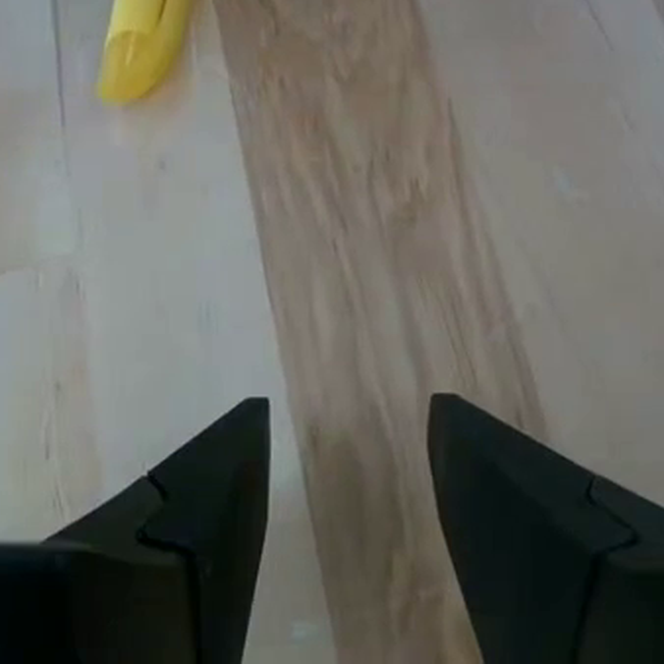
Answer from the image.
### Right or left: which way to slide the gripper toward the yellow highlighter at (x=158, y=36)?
Left

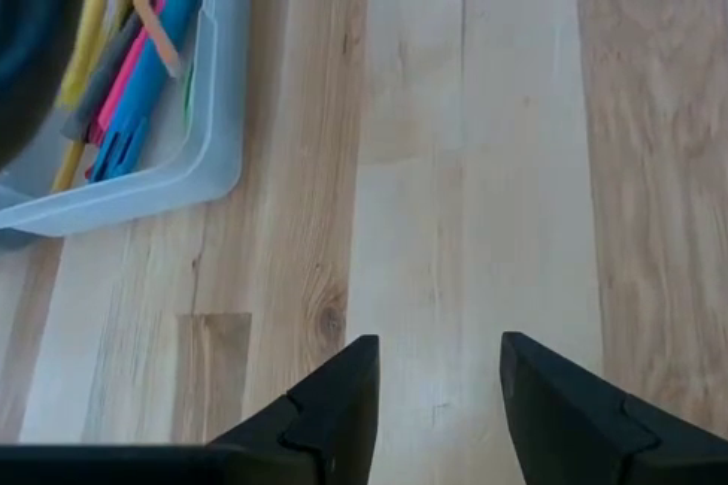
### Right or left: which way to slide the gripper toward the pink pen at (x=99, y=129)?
Left

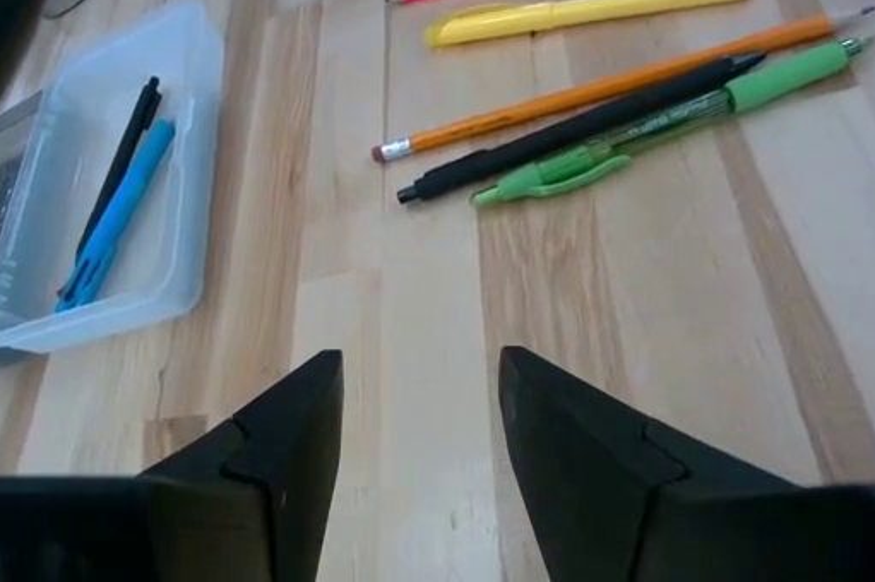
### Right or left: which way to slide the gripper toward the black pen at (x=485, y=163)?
Right

